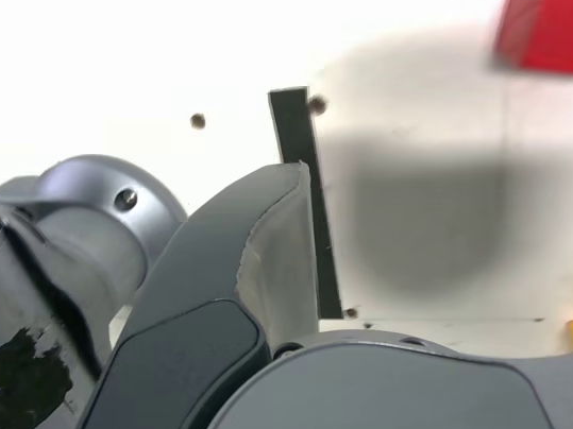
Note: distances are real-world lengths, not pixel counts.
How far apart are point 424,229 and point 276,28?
0.426 feet

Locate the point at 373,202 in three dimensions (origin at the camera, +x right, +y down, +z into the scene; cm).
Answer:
(4.8, -0.7, 22.5)

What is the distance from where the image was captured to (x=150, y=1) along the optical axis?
19.5 cm

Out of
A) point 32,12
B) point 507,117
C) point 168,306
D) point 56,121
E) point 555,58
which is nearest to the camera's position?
point 168,306

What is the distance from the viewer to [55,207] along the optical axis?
0.233m

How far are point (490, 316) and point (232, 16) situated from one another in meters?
0.222

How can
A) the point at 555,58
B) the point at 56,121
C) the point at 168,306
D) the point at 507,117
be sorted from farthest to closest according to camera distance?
the point at 56,121
the point at 507,117
the point at 555,58
the point at 168,306

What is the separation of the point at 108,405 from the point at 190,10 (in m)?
0.181

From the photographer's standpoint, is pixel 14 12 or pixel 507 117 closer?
pixel 507 117

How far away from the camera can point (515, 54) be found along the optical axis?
15.0cm

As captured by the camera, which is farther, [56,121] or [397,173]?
[56,121]

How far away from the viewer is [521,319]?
0.799 ft

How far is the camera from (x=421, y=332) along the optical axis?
0.264m

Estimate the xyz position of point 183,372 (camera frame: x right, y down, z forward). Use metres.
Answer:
(-0.016, 0.024, 0.065)

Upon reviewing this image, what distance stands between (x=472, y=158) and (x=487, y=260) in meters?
0.063

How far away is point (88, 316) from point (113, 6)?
148 millimetres

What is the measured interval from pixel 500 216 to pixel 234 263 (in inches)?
7.10

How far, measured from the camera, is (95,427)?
0.199 ft

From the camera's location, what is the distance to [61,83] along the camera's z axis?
226mm

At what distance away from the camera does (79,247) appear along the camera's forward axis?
0.208m

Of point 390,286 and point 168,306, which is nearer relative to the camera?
point 168,306

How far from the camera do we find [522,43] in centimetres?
14.2

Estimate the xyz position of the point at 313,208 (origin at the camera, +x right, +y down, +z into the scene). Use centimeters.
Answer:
(1.5, -0.3, 23.4)
